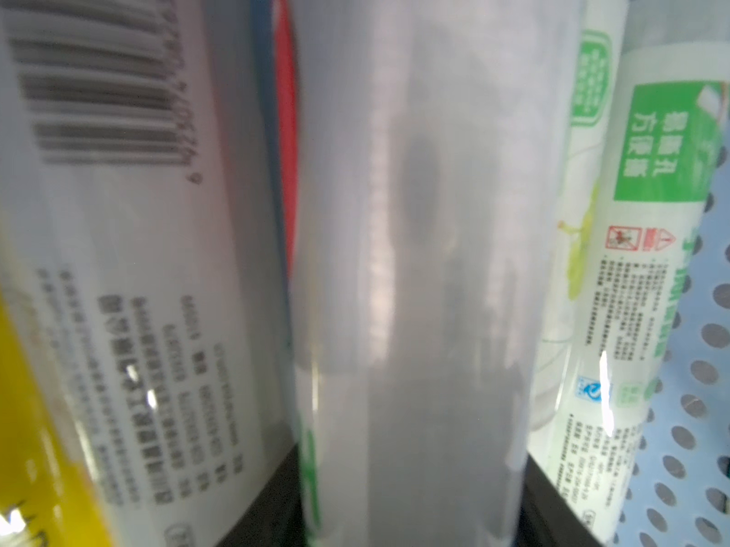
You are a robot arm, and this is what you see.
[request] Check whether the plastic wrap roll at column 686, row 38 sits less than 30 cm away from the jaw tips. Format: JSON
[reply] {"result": true}
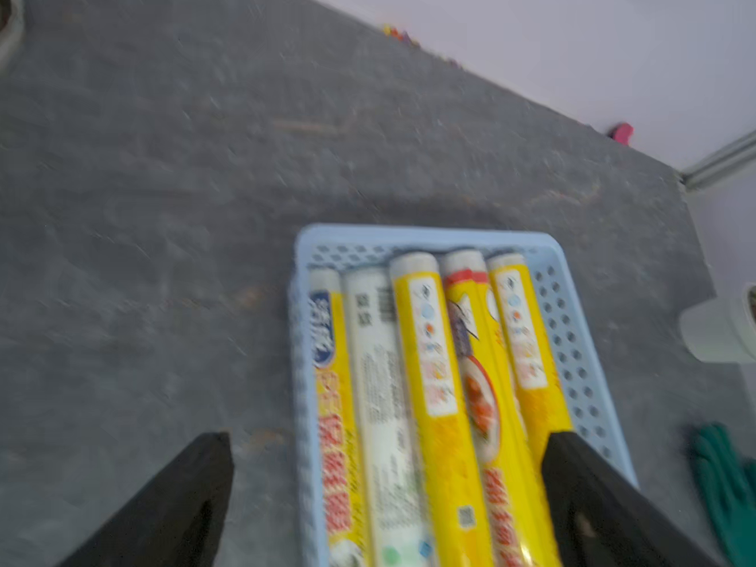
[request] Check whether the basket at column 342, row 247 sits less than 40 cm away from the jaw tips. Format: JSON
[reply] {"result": true}
